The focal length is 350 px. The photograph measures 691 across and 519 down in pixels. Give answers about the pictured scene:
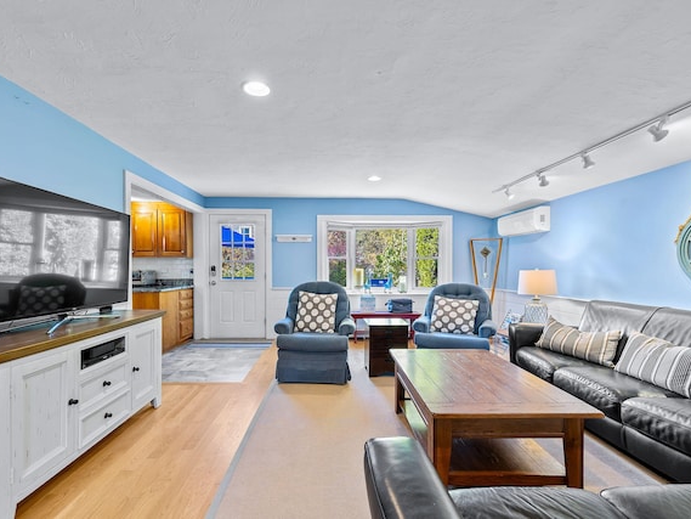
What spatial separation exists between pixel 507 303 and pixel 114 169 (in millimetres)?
5092

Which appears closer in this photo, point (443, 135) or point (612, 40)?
point (612, 40)

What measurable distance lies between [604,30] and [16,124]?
125 inches

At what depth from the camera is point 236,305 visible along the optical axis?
5.43 metres

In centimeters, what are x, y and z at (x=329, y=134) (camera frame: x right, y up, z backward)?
(-14, 104, -293)

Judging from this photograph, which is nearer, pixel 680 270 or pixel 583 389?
pixel 583 389

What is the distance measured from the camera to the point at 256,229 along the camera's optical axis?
5.49 m

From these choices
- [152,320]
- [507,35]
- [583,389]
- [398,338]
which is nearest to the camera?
[507,35]

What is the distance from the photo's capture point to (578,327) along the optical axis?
334cm

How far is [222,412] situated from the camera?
2.73m

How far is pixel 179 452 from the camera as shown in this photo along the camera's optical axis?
2.16m

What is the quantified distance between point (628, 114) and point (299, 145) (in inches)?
95.4

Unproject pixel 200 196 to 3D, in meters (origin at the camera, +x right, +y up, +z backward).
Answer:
(-2.21, 0.96, -5.28)

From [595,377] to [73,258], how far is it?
11.5ft

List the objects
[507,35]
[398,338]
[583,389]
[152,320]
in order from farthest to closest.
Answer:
[398,338]
[152,320]
[583,389]
[507,35]

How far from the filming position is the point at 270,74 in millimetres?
1989

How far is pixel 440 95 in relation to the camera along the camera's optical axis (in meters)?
2.23

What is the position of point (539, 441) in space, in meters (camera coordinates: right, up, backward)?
(1.24, -1.17, -2.28)

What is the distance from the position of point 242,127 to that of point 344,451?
96.1 inches

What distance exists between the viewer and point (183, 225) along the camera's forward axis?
5178mm

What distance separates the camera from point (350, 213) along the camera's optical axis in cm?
556

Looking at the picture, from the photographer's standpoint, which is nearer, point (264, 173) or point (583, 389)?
point (583, 389)

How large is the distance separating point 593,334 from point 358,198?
360 cm
